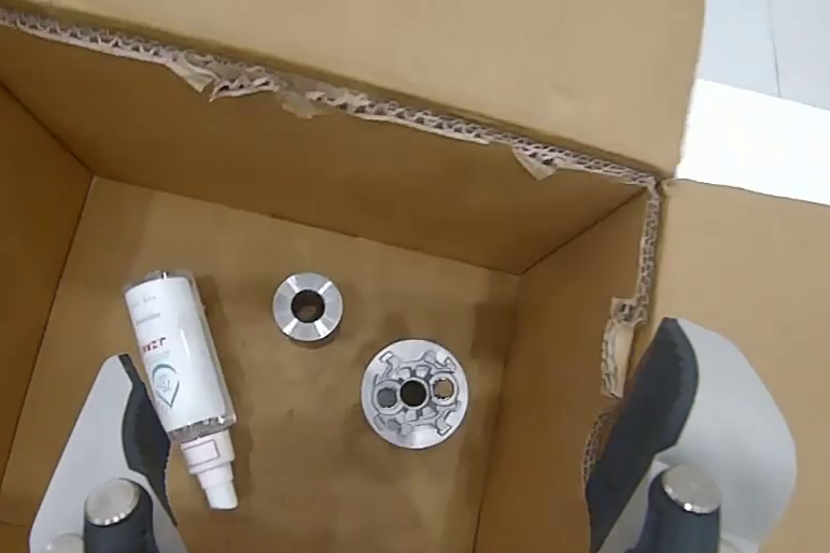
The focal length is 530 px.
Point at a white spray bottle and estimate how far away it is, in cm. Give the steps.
Pixel: (180, 370)
Edges: (154, 275), (223, 509)
Size in the image = sqrt((223 - 154)^2 + (509 - 275)^2) = 244 px
Physical size: about 14.0 cm
Distance from the camera = focal length * physical size / size in the image = 530 * 14.0 / 244 = 30.4 cm
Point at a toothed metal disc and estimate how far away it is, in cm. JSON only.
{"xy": [417, 393], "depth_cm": 33.1}
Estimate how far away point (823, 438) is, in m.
0.219
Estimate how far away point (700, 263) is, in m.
0.221
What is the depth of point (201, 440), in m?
0.304
